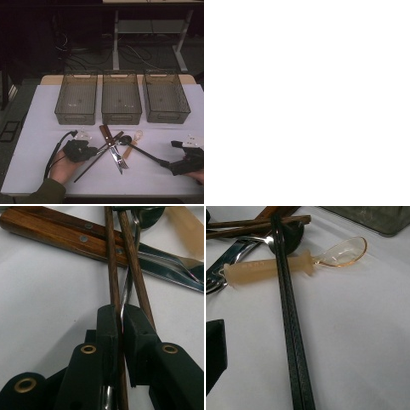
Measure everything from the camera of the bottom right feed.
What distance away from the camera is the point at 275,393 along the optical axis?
0.134 metres

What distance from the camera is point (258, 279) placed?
0.197m

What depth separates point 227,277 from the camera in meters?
0.190

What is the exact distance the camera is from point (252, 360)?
0.491 feet

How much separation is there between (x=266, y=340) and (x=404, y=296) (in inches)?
4.40

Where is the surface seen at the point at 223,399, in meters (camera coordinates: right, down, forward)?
(-0.053, 0.058, 0.135)

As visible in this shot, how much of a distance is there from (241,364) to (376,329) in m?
0.098

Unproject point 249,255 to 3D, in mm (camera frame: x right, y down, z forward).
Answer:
(-61, -55, 226)

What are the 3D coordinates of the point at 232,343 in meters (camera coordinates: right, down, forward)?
(-0.057, 0.027, 0.161)

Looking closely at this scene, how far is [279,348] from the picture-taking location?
0.502 ft

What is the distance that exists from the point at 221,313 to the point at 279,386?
0.275ft

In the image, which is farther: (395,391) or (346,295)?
(346,295)

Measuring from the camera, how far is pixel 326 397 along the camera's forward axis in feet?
0.422

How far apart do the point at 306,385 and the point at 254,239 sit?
16.6 centimetres

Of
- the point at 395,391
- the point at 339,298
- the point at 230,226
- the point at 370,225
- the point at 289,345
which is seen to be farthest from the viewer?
the point at 230,226

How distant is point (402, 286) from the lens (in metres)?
0.175

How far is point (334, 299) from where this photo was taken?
0.575 feet

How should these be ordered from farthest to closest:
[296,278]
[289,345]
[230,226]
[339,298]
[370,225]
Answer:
[230,226], [370,225], [296,278], [339,298], [289,345]

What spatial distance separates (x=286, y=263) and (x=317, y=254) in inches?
1.64

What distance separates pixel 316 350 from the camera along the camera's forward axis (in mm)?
149

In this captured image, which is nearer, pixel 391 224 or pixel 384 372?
pixel 384 372

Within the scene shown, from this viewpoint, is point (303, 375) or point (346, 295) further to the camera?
point (346, 295)

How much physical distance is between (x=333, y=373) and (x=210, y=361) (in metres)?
0.084
